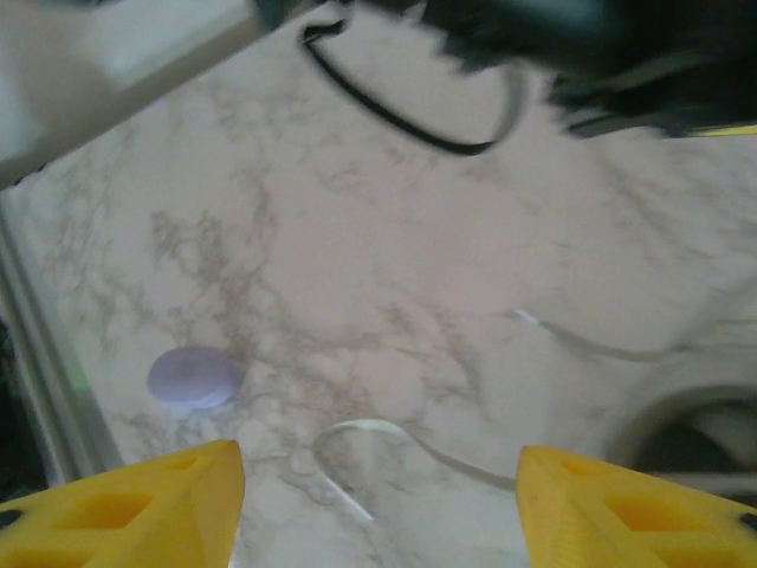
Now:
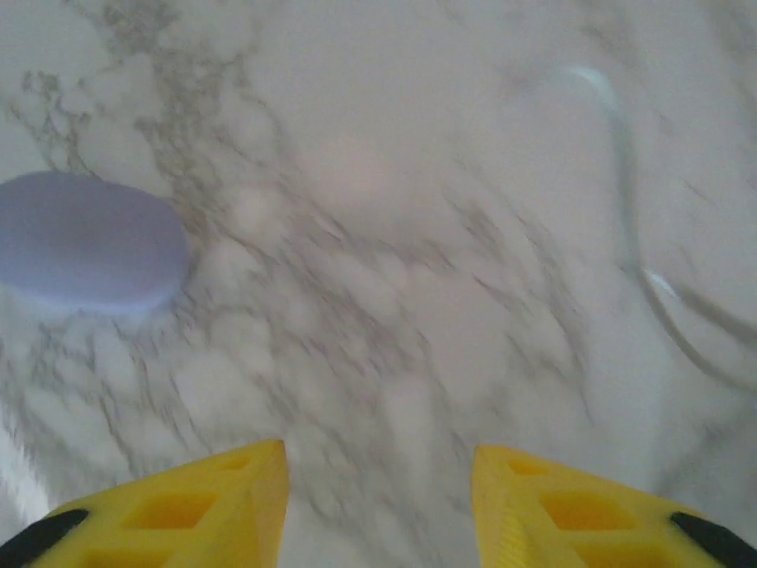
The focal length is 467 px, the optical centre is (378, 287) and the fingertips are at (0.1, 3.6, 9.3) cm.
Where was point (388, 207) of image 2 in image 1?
[339, 321]
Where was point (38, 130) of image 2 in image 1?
[175, 333]
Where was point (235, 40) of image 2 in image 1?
[255, 261]
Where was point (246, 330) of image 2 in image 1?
[268, 405]
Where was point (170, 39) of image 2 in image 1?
[226, 272]
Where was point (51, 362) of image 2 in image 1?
[183, 435]
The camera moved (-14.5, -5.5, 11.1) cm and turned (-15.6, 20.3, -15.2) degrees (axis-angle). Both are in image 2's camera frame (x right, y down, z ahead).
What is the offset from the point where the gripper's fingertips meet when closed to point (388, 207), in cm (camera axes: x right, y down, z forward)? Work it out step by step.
Same point in image 1: (339, 321)
Lens distortion: small
With the camera's turn undone = (339, 321) rotated by (15.6, -20.3, 15.2) degrees = (167, 152)
Shift in x = 167 − 388 = -221 px
Pixels from centre = 167 − 378 = -211 px
Depth = (focal length × move right − pixels from centre × move ahead) / shift = (467 × (-14.5) − (-211) × 11.1) / (-221) = (-6771.5 − (-2342.1)) / (-221) = -4429.4 / (-221) = 20.0 cm
Right of the camera = (x − centre x) × depth / focal length = (388 − 378) × 20.0 / 467 = 0.4 cm
Down from the camera = (y − centre y) × depth / focal length = (207 − 287) × 20.0 / 467 = -3.4 cm
From the fingertips = (right, down, depth) − fingertips = (0.4, -3.4, 20.0) − (0.1, 3.6, 9.3) = (0.3, -7.0, 10.7) cm
Between the fingers? no
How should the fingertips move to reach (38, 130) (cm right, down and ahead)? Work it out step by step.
Same point in image 1: (175, 333)
Lens distortion: small
With the camera's turn undone = (175, 333) rotated by (15.6, -20.3, 15.2) degrees = (-67, 100)
Shift in x = -67 − 38 = -105 px
Pixels from centre = -67 − 378 = -445 px
Depth = (focal length × move right − pixels from centre × move ahead) / shift = (467 × (-14.5) − (-445) × 11.1) / (-105) = (-6771.5 − (-4939.5)) / (-105) = -1832 / (-105) = 17.4 cm
Right of the camera = (x − centre x) × depth / focal length = (38 − 378) × 17.4 / 467 = -12.7 cm
Down from the camera = (y − centre y) × depth / focal length = (130 − 287) × 17.4 / 467 = -5.8 cm
From the fingertips = (right, down, depth) − fingertips = (-12.7, -5.8, 17.4) − (0.1, 3.6, 9.3) = (-12.8, -9.4, 8.1) cm
Between the fingers? no
